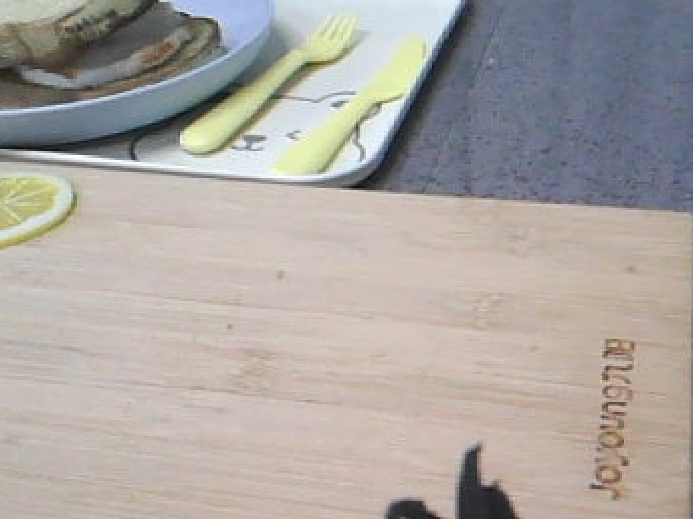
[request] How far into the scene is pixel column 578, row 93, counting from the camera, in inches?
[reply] 20.5in, roughly.
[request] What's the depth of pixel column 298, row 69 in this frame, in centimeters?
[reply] The camera is 56.0cm from pixel column 298, row 69.
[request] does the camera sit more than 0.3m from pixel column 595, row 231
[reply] Yes
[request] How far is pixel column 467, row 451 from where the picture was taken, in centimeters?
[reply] Its depth is about 29.2cm.
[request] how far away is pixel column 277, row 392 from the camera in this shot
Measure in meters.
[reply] 0.322m, roughly.
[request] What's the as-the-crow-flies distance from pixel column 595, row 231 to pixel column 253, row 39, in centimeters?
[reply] Close to 22.1cm.
